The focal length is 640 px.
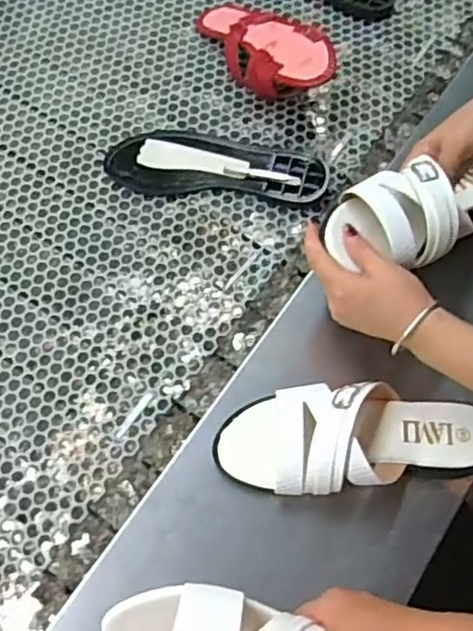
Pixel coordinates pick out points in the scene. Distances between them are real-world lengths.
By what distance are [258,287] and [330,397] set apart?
17.8 cm

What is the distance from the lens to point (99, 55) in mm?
821

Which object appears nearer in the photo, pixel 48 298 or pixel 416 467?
pixel 416 467

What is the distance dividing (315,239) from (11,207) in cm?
37.3

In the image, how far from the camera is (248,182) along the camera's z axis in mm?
749

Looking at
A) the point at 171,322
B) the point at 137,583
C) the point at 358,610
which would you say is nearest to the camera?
the point at 358,610

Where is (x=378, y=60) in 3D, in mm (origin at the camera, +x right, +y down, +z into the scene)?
(179, -323, 832)

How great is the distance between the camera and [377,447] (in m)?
0.601

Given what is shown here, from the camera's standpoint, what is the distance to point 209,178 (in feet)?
2.471

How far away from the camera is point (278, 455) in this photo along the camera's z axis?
1.889 ft

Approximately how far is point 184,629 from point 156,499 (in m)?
0.139

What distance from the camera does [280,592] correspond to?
557mm

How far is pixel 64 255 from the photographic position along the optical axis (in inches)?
28.18

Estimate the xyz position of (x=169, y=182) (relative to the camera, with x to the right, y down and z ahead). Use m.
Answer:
(-0.079, -0.156, 0.753)

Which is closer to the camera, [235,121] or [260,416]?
[260,416]

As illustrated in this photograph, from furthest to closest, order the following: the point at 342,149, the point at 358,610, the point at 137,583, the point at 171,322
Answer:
the point at 342,149 → the point at 171,322 → the point at 137,583 → the point at 358,610

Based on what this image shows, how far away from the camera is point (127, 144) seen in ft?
2.528

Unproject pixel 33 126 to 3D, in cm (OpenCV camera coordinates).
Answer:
(-25.0, -23.2, 78.1)

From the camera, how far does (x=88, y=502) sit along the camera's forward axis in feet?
1.999

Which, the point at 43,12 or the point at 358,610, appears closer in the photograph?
the point at 358,610

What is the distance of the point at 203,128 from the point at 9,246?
27.2 cm

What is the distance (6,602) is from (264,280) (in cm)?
40.7
